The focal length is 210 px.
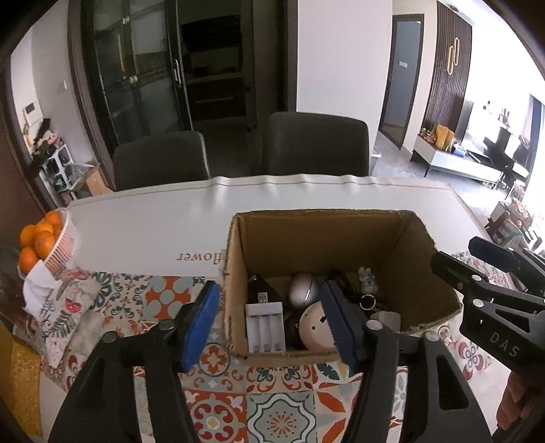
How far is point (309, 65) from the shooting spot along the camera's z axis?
915 mm

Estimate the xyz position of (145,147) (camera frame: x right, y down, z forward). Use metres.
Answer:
(-0.392, -0.265, 0.535)

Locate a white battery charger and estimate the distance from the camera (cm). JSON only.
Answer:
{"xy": [265, 327], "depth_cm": 24.9}

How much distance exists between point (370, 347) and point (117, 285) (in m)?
0.439

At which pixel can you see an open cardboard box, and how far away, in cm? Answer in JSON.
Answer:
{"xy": [340, 232], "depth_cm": 25.2}

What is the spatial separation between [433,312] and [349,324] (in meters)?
0.202

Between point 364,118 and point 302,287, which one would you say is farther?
point 364,118

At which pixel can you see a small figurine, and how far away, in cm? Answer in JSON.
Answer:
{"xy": [366, 279], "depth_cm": 30.0}

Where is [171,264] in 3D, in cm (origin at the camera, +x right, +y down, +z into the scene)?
(-18.8, 6.3, 36.5)

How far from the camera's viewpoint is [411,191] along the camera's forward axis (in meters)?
0.516

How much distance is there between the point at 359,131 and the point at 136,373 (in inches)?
34.48

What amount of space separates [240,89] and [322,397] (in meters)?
3.304

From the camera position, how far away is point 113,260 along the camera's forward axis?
0.368 m

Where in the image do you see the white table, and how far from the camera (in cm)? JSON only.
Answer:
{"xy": [153, 224], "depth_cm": 43.7}

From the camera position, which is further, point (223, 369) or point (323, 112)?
point (323, 112)

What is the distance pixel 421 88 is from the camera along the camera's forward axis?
5.199 feet

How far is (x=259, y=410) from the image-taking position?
20.4cm

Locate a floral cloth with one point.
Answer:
(64,306)

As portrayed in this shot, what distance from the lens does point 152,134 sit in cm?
129.8

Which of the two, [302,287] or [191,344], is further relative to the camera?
[302,287]

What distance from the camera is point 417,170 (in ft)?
6.742

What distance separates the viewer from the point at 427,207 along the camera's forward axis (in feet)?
1.535

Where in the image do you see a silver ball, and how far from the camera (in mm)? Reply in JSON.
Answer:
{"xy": [302, 290], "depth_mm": 287}
